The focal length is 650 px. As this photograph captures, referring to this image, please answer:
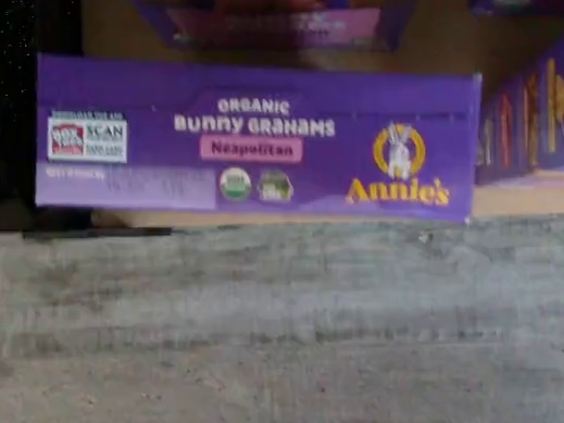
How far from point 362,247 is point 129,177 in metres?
0.287

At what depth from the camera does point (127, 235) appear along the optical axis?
484 millimetres

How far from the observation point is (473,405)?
45.8 centimetres

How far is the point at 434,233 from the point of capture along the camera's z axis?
0.465 meters

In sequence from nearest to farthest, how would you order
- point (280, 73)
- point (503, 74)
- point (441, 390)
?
point (280, 73), point (503, 74), point (441, 390)

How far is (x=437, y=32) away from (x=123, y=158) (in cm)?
25.6

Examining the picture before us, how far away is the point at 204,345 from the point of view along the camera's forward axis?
47.6cm

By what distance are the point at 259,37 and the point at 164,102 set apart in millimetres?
179

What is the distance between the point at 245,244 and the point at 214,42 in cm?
15.4

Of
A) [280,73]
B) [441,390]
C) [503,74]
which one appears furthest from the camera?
[441,390]

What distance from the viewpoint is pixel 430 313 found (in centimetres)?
46.3

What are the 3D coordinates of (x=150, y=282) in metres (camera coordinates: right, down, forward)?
(-0.097, 0.052, 0.482)

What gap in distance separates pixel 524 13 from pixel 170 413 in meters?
0.356

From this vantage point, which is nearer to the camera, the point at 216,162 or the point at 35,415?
the point at 216,162

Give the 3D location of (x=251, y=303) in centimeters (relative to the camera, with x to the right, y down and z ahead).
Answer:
(-2.2, 6.7, 47.5)

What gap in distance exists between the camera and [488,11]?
0.388 m

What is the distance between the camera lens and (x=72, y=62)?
20.5 centimetres

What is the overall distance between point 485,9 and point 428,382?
0.250m

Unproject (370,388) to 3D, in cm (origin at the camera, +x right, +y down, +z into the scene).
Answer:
(6.3, 12.6, 46.4)

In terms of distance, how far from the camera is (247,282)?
47.6 centimetres

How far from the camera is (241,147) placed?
0.201 meters

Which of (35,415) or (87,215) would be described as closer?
(87,215)

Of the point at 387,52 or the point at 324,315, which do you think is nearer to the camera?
the point at 387,52
